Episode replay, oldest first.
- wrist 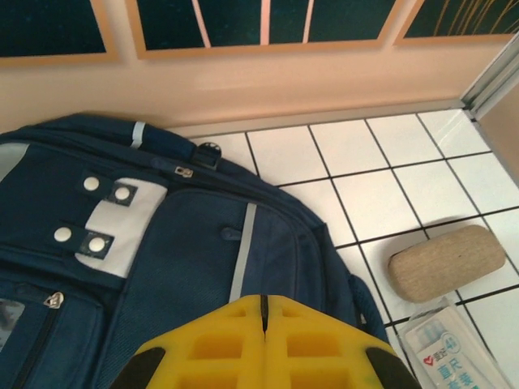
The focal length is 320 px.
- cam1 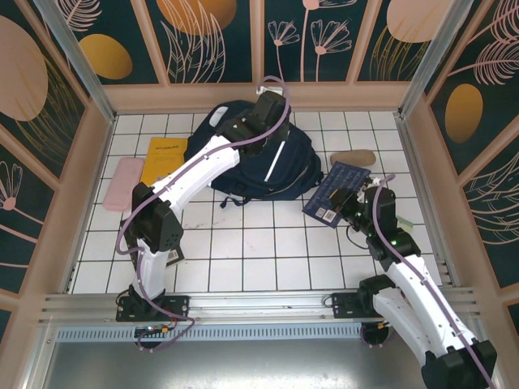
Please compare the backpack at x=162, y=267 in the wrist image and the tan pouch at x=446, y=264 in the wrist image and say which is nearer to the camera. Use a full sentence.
Of the backpack at x=162, y=267 in the wrist image and the tan pouch at x=446, y=264 in the wrist image, the one in front from the camera's view is the backpack.
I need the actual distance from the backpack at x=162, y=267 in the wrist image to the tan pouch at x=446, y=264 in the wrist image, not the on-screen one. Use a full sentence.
The tan pouch at x=446, y=264 in the wrist image lies at a distance from the backpack at x=162, y=267 in the wrist image of about 0.314 m.
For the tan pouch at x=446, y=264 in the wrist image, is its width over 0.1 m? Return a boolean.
False
